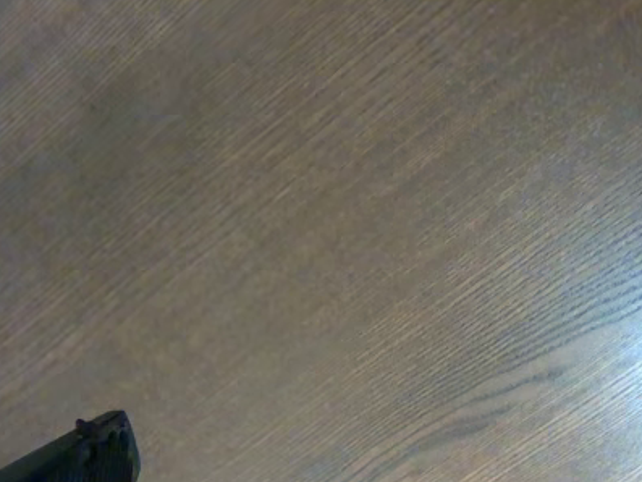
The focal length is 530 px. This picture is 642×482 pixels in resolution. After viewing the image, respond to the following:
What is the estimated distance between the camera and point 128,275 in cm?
31.1

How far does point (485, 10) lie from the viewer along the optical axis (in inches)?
10.29

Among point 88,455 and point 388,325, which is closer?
point 88,455

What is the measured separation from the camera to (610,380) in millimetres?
262

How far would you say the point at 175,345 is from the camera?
30.9cm

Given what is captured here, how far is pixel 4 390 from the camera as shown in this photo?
1.088ft

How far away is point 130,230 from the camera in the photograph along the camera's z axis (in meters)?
0.309

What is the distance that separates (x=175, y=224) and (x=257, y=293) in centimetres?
6.0

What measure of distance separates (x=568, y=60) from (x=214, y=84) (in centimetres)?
18.7

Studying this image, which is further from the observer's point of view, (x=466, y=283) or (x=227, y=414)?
(x=227, y=414)

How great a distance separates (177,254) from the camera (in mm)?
304

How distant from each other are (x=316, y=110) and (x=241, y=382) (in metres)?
0.156

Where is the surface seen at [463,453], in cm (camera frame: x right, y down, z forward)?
(7.9, 11.8, 28.1)

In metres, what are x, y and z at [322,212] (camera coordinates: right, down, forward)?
(0.002, -0.015, 0.286)

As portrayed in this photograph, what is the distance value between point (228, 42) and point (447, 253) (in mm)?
162

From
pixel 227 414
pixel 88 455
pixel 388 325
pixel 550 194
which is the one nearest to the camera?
pixel 88 455

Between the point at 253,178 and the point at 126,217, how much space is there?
0.076 m

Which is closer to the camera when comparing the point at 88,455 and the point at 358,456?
the point at 88,455

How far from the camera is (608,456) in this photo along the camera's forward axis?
0.265 metres

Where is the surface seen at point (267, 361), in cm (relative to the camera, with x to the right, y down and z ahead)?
(-2.9, 6.8, 29.9)

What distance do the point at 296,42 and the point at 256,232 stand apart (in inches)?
4.06

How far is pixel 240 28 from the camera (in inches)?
11.32

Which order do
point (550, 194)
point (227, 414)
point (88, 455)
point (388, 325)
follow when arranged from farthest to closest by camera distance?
point (227, 414) → point (388, 325) → point (550, 194) → point (88, 455)
